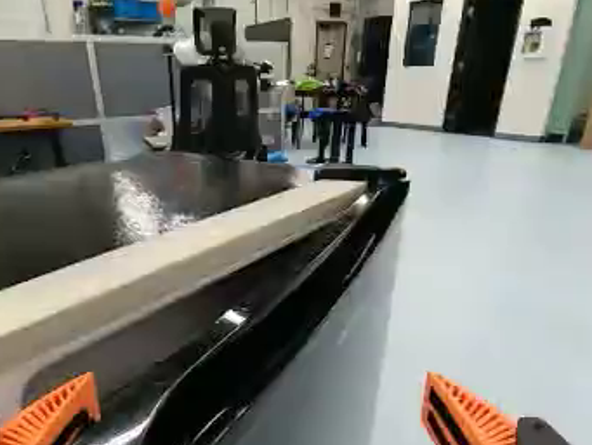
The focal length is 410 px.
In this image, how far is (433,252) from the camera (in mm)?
2499

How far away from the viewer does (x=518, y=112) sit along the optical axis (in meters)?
6.74

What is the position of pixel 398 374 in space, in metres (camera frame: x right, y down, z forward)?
(0.346, 0.516, 1.379)

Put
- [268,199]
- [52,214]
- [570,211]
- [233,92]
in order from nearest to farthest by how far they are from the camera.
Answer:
[52,214] → [268,199] → [233,92] → [570,211]

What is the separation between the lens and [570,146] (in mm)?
6727

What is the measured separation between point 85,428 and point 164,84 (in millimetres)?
3556

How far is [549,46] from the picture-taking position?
6345 millimetres

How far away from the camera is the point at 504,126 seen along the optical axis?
22.664 feet

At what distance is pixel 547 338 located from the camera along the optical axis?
65.80 inches

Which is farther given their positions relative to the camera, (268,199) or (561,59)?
(561,59)

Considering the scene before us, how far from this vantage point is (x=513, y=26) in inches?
264.70

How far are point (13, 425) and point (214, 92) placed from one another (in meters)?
1.89

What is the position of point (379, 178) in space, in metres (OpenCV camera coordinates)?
(0.089, -0.046, 0.481)

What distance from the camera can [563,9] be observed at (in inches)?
243.35

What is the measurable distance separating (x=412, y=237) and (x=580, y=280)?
90.1 centimetres

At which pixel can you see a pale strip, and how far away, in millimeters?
(120, 284), 219 millimeters

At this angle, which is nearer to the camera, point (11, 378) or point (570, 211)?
point (11, 378)

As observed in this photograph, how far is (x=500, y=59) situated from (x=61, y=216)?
7.66 m
